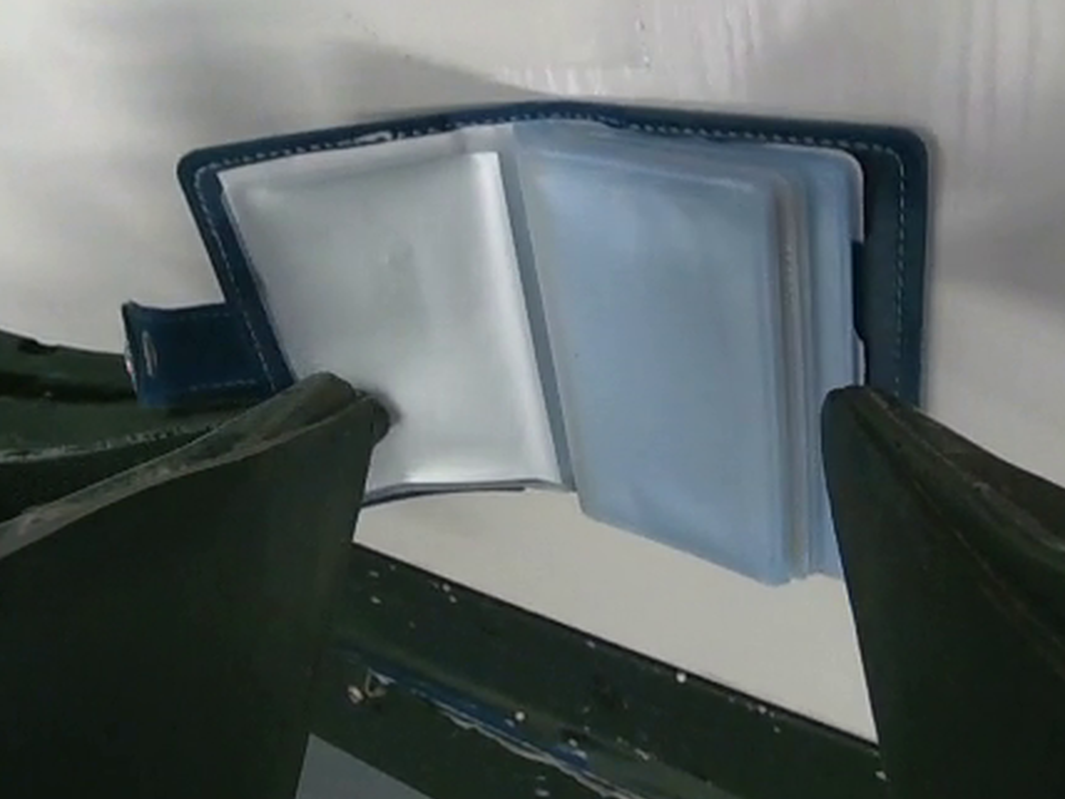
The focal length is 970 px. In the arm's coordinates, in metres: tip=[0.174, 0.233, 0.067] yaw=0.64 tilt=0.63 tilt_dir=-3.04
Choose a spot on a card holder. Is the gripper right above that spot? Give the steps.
Card holder: at (610, 302)
Spot straight below the gripper: (714, 288)
Error right in the image ≈ -0.023 m
Error up in the image ≈ -0.013 m
Image right, in the arm's axes = (cos(yaw), sin(yaw)) = (cos(0.64), sin(0.64)) = (0.802, 0.597)
Image up, in the arm's axes = (-sin(yaw), cos(yaw)) = (-0.597, 0.802)
Move = error right * image right + error up * image up = -0.023 * (0.802, 0.597) + (-0.013) * (-0.597, 0.802) = (-0.011, -0.024) m
Goal = tip + move = (0.174, 0.233) + (-0.011, -0.024) = (0.163, 0.209) m
Length of the move = sqrt((-0.011)^2 + (-0.024)^2) = 0.026 m
Lined up (within 0.02 m)? 0.026 >= 0.02, so no
